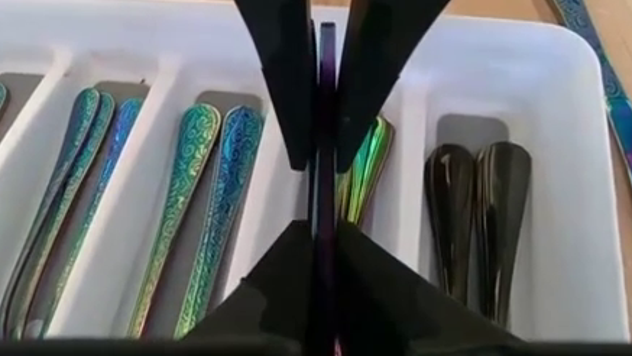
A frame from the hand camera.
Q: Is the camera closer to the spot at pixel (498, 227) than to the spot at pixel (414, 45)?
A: no
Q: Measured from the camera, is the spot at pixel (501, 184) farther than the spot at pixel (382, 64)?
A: yes
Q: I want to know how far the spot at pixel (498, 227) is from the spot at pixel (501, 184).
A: 19 mm
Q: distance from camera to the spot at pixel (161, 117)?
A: 216 mm
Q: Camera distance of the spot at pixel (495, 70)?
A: 218 mm
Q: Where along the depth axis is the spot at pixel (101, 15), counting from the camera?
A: 215 mm
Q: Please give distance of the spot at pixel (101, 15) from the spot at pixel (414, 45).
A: 173 mm
